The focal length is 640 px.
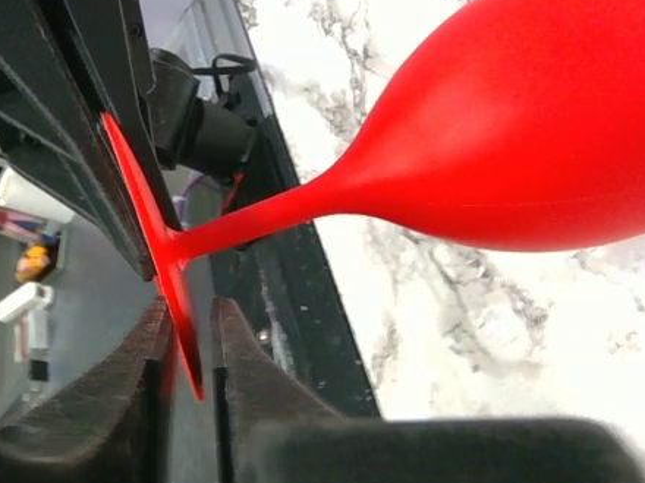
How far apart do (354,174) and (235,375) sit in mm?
82

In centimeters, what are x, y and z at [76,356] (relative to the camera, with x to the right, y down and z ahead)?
(-30.9, 14.6, 76.8)

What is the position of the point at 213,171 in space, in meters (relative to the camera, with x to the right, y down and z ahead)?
(-0.099, -0.063, 0.566)

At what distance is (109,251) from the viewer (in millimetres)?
778

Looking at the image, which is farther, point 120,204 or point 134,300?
point 134,300

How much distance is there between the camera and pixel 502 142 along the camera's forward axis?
0.151 metres

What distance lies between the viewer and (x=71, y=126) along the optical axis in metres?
0.160

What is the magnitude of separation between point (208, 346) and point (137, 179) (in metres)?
0.420

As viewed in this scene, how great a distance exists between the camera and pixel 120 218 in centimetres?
17.0

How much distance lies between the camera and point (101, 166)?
0.537 ft

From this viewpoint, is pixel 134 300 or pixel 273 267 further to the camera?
pixel 134 300

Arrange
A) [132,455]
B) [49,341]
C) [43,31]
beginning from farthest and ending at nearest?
[49,341], [43,31], [132,455]

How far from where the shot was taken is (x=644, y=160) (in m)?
0.154

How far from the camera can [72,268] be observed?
85.9 cm

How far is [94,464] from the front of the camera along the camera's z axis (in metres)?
0.057

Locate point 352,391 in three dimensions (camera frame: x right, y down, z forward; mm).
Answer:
(18, 97, 423)

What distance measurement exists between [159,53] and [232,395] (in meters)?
0.458

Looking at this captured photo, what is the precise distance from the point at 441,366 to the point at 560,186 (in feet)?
0.781

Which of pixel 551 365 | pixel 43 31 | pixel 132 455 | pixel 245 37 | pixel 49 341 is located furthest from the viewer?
pixel 49 341

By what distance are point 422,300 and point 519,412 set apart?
0.288ft

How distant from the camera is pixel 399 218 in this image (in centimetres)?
16.8

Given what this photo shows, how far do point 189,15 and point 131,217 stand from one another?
26.42 inches

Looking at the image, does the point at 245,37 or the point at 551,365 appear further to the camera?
the point at 245,37
